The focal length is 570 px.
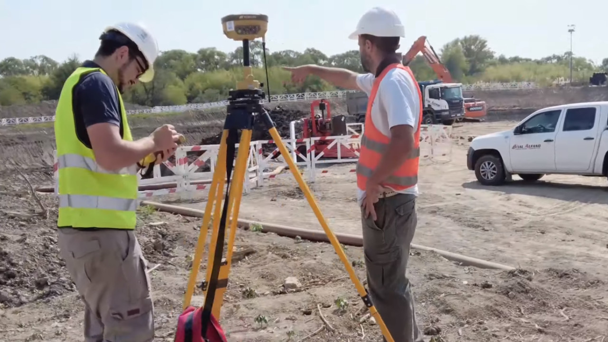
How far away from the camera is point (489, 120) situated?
131ft

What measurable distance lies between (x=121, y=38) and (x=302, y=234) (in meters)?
4.89

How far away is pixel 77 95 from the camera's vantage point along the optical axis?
252 cm

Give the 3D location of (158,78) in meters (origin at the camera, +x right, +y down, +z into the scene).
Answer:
(-13.39, -8.52, 52.34)

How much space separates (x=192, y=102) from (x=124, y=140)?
52799mm

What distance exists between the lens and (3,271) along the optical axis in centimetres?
561

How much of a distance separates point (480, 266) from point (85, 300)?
167 inches

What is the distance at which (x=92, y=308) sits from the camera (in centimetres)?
271

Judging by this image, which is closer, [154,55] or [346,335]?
[154,55]

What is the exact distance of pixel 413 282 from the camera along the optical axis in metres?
5.14

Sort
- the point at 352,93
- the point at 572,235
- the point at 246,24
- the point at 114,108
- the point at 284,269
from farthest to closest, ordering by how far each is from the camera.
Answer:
the point at 352,93 > the point at 572,235 > the point at 284,269 > the point at 246,24 > the point at 114,108

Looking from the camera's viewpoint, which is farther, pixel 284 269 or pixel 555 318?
pixel 284 269

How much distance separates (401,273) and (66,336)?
8.88 ft

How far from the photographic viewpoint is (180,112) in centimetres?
3659

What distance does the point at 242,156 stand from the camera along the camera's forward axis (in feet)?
10.1

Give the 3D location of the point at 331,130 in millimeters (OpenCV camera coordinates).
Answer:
(891, -1303, 18203)

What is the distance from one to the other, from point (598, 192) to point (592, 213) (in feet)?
6.81

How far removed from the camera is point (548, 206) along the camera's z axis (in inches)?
376

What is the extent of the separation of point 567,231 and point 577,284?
9.23ft

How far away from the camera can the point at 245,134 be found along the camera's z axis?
3.14m

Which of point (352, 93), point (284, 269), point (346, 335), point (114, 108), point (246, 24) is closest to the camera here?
point (114, 108)

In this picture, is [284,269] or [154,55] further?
[284,269]

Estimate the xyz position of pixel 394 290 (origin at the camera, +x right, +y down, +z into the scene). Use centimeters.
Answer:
(52, 69, 325)
